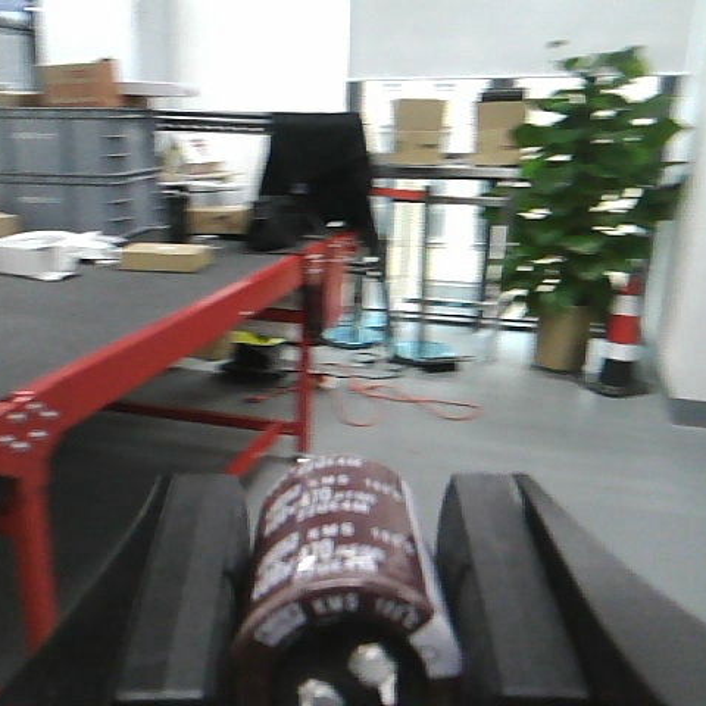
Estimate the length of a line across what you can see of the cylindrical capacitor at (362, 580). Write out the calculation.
Actual size ≈ 2.3 cm
Opposite edges: (252, 580), (436, 580)
Apparent size = 436 - 252 = 184 px
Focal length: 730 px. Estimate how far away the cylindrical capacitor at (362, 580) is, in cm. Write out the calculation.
Depth = focal length · actual size / apparent size = 730 · 2.3 / 184 = 9.1 cm
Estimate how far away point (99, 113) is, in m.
2.362
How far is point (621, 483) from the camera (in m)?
2.384
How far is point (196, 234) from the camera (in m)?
2.474
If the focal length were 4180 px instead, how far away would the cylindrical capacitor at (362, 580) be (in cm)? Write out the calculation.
Depth = focal length · actual size / apparent size = 4180 · 2.3 / 184 = 52.2 cm
